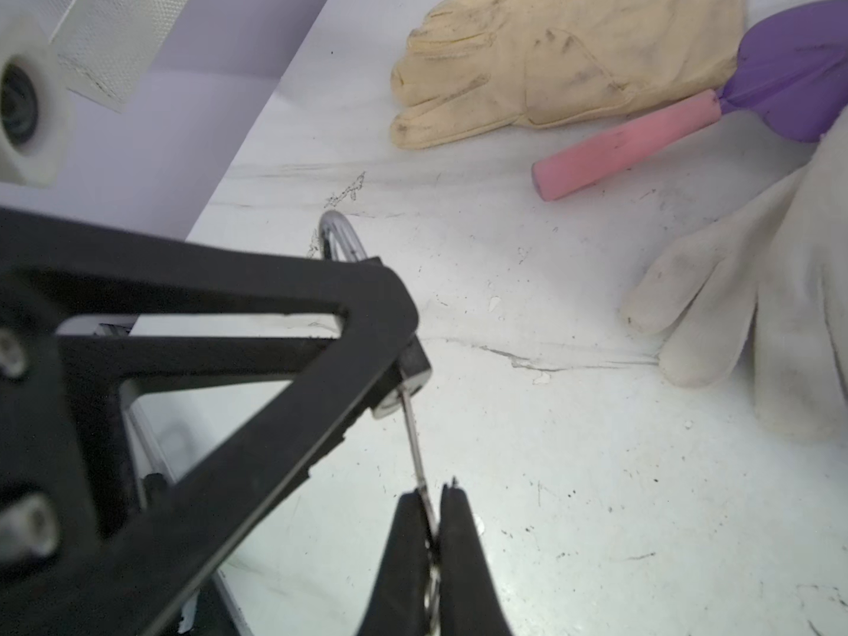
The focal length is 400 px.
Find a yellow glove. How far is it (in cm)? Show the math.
Position in the image: (602, 33)
Edges: (396, 64), (743, 6)
Apparent size = √((743 − 396)² + (64 − 6)²) = 352 px
Physical size ≈ 24.1 cm
Distance = focal length × physical size / apparent size = 400 × 24.1 / 352 = 27.4 cm
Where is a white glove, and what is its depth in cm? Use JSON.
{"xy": [795, 259], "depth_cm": 18.8}
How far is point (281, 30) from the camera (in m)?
0.455
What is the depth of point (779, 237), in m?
0.192
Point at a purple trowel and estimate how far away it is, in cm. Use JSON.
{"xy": [810, 55], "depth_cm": 20.0}
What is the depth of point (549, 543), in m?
0.222
